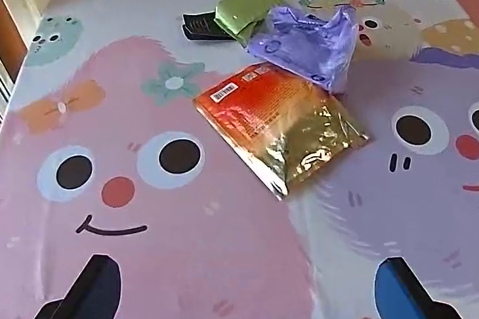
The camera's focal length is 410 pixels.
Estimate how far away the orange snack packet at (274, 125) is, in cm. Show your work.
Physical span ≈ 10.5 cm
Opposite edges: (240, 156), (317, 87)
Span in pixels = √((317 − 240)² + (156 − 87)²) = 103 px
Distance from the camera = focal length × physical span ÷ span in pixels = 410 × 10.5 ÷ 103 = 41.8 cm
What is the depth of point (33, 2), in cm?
58.7
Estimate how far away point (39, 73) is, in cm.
49.1
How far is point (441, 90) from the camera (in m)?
0.448
